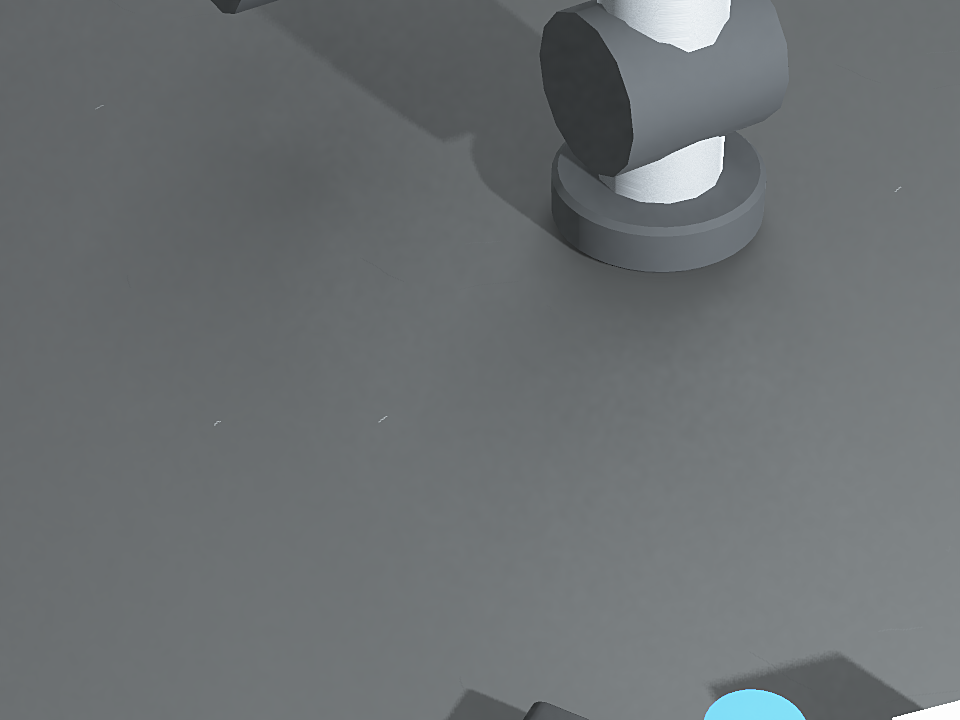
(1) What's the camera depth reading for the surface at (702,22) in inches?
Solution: It's about 43.9 inches away.
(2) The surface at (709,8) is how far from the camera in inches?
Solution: The surface at (709,8) sits about 43.8 inches away.
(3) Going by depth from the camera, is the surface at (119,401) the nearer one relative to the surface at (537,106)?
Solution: Yes
